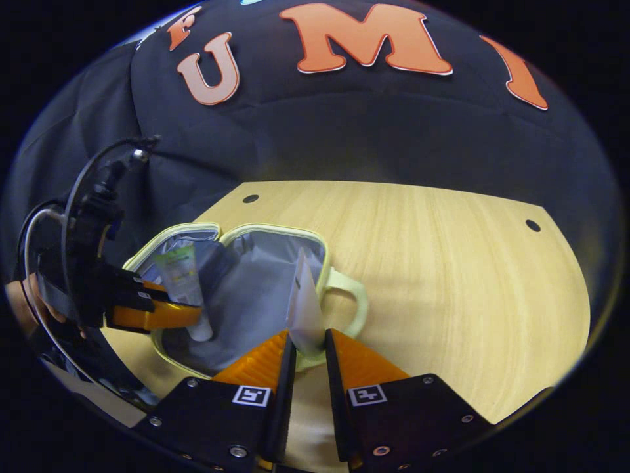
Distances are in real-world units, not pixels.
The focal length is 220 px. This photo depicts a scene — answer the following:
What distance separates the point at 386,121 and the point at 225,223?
51.2cm

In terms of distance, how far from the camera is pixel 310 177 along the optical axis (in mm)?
639

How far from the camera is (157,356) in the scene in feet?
0.770

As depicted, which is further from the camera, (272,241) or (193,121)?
(193,121)

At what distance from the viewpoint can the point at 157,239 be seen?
1.316ft

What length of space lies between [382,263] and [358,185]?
0.329 m

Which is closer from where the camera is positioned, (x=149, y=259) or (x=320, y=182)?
(x=149, y=259)

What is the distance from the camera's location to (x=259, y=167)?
660mm

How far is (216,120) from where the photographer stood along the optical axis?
21.06 inches

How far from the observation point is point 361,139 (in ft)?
1.575

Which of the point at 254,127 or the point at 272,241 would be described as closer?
the point at 272,241

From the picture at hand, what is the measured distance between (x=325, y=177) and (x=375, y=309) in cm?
47.0

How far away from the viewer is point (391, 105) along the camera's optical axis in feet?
1.230

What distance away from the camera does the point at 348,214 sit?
0.486m

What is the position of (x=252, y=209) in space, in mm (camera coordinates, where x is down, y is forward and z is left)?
(-88, 574, 175)

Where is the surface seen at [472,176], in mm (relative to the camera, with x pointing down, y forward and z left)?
(-186, 427, -424)

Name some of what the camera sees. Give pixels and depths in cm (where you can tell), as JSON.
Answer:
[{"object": "handle", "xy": [362, 301], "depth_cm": 26.2}, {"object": "white tube", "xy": [304, 305]}]

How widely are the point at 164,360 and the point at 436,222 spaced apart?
0.630 metres
